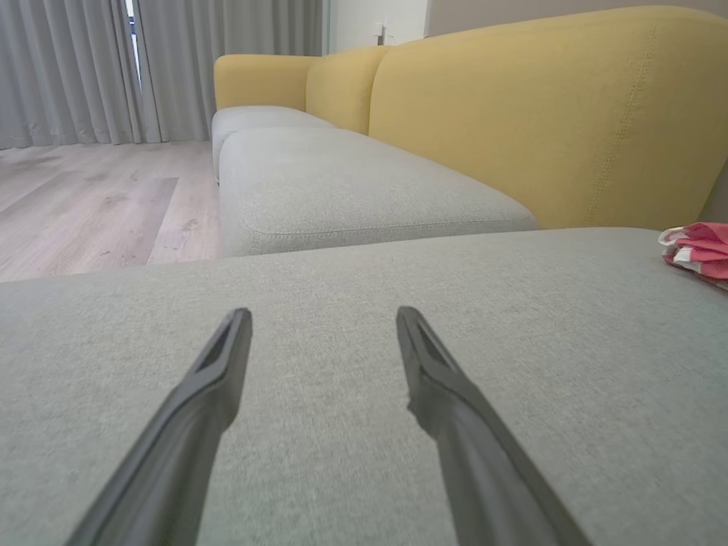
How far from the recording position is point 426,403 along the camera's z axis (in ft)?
0.277

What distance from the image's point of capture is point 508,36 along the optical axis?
0.870 meters

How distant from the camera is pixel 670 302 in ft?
1.084

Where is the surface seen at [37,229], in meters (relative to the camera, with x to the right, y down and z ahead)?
(-1.280, -0.176, 1.308)

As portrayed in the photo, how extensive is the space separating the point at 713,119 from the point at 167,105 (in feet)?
11.405

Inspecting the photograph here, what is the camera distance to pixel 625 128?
63.6cm

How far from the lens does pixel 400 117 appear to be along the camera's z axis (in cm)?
131.8

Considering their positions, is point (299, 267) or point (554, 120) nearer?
point (299, 267)

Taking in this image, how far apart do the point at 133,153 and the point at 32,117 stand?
1.011m

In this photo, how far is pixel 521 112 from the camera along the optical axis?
2.623 ft

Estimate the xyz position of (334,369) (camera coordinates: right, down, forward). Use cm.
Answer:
(-1.7, 5.7, 21.5)

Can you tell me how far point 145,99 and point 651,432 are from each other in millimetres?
3707

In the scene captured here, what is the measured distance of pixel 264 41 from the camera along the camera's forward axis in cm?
311.0

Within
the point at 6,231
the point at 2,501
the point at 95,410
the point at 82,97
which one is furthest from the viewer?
the point at 82,97

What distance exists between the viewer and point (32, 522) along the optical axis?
12.3 cm

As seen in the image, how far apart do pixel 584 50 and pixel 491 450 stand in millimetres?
821

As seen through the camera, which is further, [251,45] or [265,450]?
[251,45]

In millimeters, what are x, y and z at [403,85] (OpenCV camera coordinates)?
(131, -628, 1283)

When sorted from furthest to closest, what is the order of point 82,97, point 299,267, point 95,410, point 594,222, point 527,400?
point 82,97, point 594,222, point 299,267, point 527,400, point 95,410

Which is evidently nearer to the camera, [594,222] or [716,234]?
[716,234]

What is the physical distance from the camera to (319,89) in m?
2.184

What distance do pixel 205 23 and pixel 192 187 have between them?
186.9cm

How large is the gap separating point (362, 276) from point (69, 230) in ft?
4.993
